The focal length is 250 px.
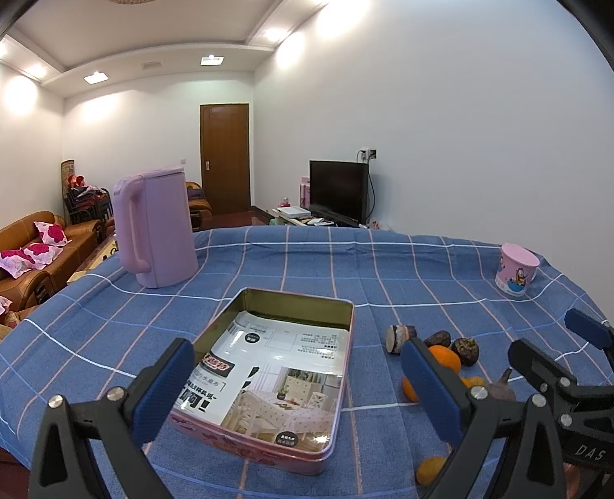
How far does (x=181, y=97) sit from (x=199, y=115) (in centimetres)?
49.4

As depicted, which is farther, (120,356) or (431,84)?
(431,84)

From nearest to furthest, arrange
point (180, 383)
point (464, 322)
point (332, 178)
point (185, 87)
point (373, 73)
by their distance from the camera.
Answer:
point (180, 383) → point (464, 322) → point (373, 73) → point (332, 178) → point (185, 87)

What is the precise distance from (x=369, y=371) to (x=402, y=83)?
5.608 feet

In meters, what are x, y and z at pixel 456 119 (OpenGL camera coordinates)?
(0.815, 0.724, -1.047)

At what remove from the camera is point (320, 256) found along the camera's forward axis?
0.50m

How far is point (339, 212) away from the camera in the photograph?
1.98m

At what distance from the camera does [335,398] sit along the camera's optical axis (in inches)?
8.22

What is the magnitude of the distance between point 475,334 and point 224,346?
1.135ft

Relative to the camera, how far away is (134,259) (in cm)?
33.4

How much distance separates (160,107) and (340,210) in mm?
3593

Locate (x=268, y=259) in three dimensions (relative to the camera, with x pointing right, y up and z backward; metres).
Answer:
(-0.077, -0.019, -0.499)

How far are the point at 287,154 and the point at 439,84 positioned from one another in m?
2.19

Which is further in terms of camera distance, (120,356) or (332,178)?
(332,178)

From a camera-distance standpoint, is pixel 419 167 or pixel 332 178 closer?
pixel 419 167

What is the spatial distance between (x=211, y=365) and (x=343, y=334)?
0.16 meters

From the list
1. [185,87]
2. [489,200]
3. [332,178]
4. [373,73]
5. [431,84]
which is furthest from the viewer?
[185,87]

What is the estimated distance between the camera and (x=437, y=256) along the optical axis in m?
0.49

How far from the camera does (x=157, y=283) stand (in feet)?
1.31

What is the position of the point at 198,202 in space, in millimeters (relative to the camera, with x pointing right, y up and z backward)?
(-1472, 654, -3132)

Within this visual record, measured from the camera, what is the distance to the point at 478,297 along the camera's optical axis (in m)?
0.38

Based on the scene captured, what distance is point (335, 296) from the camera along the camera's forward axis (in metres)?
0.40

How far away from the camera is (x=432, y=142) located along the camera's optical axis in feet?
4.05
